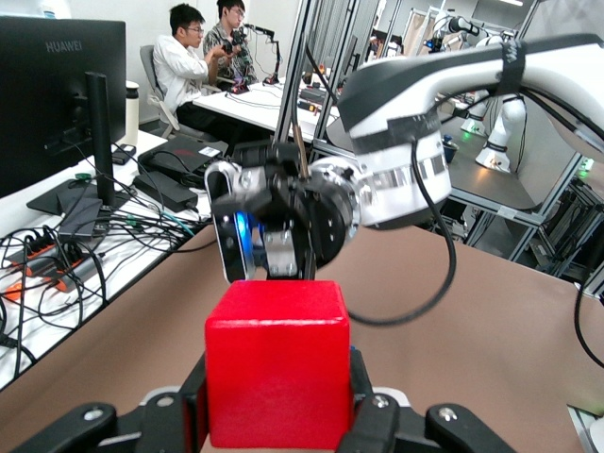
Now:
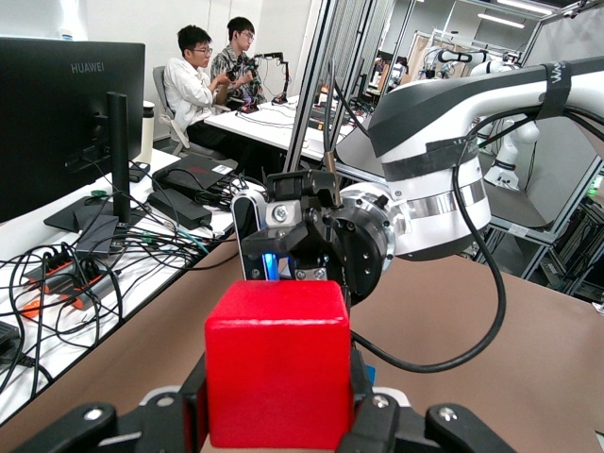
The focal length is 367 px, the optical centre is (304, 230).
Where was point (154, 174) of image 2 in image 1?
[139, 156]
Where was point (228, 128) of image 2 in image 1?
[217, 110]
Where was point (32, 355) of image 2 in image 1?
[14, 336]
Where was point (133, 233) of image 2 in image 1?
[117, 216]
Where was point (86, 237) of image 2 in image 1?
[69, 220]
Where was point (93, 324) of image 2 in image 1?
[77, 306]
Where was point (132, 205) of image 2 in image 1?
[116, 188]
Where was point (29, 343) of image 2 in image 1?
[11, 324]
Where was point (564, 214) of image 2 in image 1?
[553, 196]
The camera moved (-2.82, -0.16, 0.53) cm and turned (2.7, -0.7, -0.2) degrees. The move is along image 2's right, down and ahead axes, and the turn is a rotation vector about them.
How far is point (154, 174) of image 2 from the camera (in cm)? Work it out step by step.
In image 1: (139, 156)
Lens distortion: small
Corrected for the turn = (139, 156) rotated by (-2.7, 0.7, 0.2) degrees = (146, 174)
Disparity in x = 146 - 154 = -8 px, too small to triangulate
Estimated depth ≈ 118.7 cm
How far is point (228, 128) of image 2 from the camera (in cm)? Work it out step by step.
In image 1: (217, 110)
Lens distortion: small
Corrected for the turn = (217, 110) rotated by (-2.7, 0.7, 0.2) degrees = (223, 129)
Disparity in x = 223 - 228 = -5 px, too small to triangulate
Estimated depth ≈ 232.8 cm
